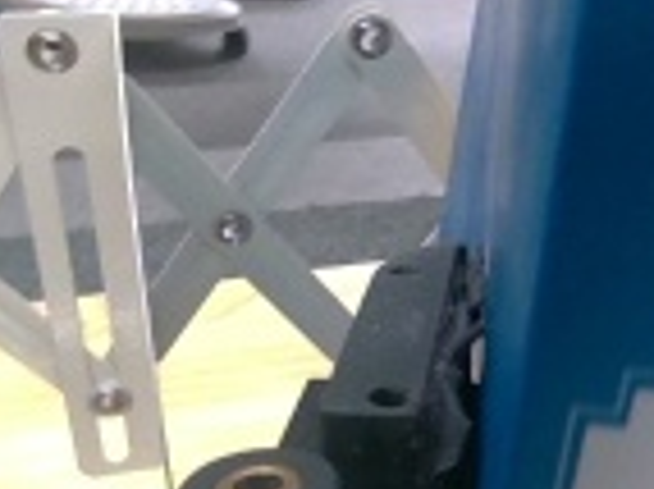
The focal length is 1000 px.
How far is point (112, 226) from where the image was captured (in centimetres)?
23.7

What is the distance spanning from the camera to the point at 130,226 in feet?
0.773

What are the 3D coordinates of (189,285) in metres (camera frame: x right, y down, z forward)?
(-0.033, 0.011, 0.265)

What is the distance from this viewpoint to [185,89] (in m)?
1.886

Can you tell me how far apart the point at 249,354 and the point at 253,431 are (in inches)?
1.51

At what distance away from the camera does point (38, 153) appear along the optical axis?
234 mm

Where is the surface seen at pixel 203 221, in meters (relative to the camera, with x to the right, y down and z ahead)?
(-0.029, -0.005, 0.256)

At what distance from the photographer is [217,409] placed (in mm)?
343

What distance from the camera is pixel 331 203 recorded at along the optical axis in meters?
1.596

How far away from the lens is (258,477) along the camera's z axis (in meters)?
0.076

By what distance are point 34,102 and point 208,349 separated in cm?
15.7

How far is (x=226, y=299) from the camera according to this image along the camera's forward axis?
391 millimetres

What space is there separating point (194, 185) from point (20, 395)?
0.133 metres

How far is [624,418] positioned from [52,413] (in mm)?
303

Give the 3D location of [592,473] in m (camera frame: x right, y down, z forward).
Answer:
(0.017, 0.015, 0.061)

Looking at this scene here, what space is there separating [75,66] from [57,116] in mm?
12

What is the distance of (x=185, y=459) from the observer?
32.4cm
